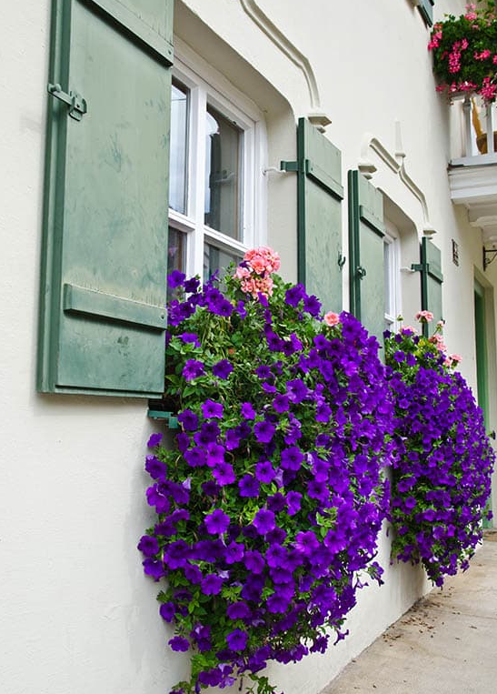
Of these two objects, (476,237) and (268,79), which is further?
(476,237)

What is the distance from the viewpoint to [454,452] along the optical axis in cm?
415

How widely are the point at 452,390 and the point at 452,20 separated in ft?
11.1

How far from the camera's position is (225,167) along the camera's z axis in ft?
10.0

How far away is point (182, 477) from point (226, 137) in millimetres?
1628

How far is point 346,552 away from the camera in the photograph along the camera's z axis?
2.38m

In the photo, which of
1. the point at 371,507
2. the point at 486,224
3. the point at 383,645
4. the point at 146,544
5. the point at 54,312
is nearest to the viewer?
the point at 54,312

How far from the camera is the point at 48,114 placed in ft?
5.87

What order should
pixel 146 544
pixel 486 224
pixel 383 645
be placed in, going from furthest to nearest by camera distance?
pixel 486 224 > pixel 383 645 > pixel 146 544

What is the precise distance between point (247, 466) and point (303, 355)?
0.43 m

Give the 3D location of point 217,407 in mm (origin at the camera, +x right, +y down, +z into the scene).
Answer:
(-87, 169, 2044)

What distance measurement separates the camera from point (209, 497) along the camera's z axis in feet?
6.71

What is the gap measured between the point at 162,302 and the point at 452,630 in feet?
9.82

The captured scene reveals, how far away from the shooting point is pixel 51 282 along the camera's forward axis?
1743mm

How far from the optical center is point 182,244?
2.70 metres

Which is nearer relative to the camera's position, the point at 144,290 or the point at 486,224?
the point at 144,290

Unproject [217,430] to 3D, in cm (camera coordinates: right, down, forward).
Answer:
(-9, 23, 203)

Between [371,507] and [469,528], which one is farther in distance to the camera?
[469,528]

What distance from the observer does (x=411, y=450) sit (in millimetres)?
4132

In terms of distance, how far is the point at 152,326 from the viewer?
6.80ft

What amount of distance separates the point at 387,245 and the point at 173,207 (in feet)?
9.80

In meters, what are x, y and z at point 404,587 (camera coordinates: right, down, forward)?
(0.96, 1.47, 4.47)

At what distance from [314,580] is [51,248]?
1.22 metres
